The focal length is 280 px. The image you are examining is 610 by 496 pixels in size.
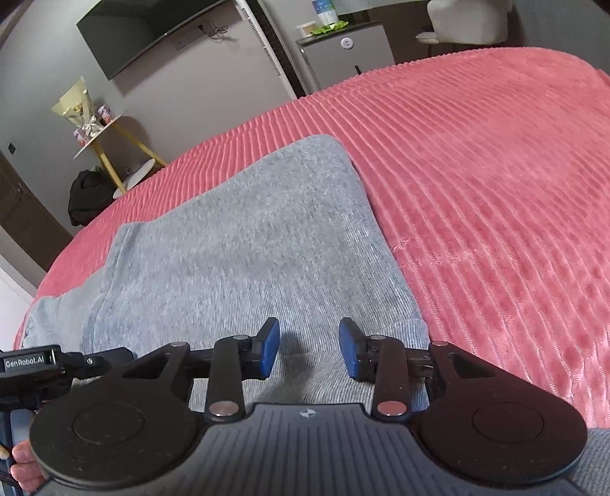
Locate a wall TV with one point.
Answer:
(152, 34)

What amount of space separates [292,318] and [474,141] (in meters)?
0.26

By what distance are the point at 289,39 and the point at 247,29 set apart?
10.62 inches

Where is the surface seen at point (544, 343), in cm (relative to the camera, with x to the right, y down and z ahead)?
(13.4, 4.6, 11.5)

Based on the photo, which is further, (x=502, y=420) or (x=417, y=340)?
(x=417, y=340)

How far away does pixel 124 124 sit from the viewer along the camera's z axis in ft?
5.19

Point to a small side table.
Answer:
(99, 133)

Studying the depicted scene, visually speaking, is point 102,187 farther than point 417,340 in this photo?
Yes

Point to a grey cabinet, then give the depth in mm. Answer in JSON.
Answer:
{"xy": [346, 57], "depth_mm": 1149}

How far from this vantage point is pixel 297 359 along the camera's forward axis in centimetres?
14.1

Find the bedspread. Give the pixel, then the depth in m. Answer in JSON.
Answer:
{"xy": [496, 171], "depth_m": 0.207}

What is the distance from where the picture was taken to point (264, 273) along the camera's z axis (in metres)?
0.18

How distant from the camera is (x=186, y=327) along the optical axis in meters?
0.18

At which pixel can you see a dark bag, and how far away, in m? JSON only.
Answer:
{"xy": [90, 195], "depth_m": 1.679}

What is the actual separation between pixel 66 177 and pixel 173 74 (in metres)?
1.37

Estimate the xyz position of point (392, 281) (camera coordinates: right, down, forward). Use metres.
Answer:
(0.044, 0.010, 0.143)

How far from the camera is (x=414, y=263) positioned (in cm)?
18.6

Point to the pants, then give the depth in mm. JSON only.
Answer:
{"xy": [248, 248], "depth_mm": 207}

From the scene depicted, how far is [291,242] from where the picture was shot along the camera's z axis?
19.0cm

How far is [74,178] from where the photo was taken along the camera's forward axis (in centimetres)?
180.1

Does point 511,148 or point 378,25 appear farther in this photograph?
point 378,25

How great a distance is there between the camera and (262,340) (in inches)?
4.13

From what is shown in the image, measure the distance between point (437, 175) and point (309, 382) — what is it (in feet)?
0.68
